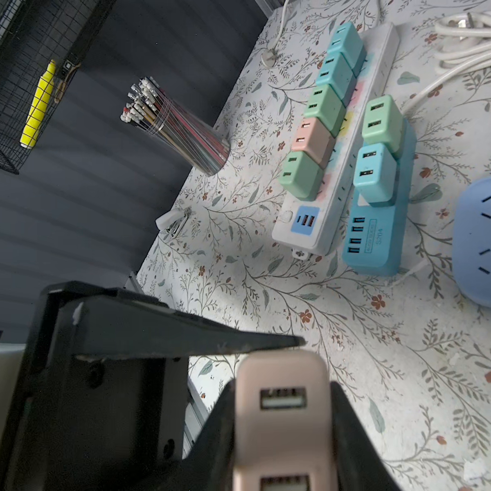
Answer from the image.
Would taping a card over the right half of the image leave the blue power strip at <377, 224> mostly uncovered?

No

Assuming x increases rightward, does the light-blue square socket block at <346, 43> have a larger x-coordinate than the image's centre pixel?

Yes

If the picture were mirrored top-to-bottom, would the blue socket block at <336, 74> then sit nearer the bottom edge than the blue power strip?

Yes

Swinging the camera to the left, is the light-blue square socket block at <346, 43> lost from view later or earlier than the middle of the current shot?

Earlier

